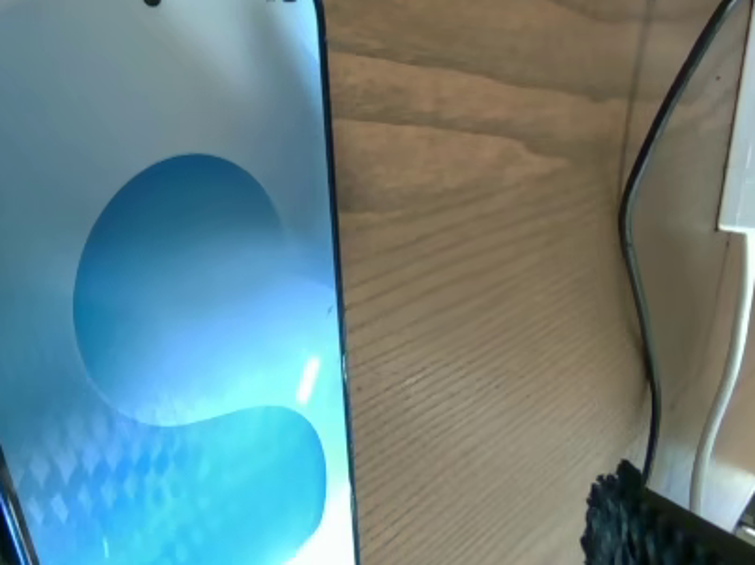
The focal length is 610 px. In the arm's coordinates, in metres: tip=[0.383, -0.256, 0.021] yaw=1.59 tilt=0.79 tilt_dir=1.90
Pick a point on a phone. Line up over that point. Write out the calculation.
Phone: pixel (94, 96)
Going straight down, the gripper lands at: (199, 452)
Offset right in the image ≈ -0.016 m
Offset up in the image ≈ 0.062 m
Image right, in the arm's axes = (cos(yaw), sin(yaw)) = (cos(1.59), sin(1.59)) = (-0.019, 1.000)
Image up, in the arm's axes = (-sin(yaw), cos(yaw)) = (-1.000, -0.019)
Move = offset right · image right + offset up · image up = -0.016 · (-0.019, 1.000) + 0.062 · (-1.000, -0.019) = (-0.062, -0.017) m
Goal = tip + move = (0.383, -0.256) + (-0.062, -0.017) = (0.321, -0.273) m
Distance to move = √((-0.062)² + (-0.017)²) = 0.064 m
Lined up to begin with (within 0.02 m)? 0.064 ≥ 0.02, so no
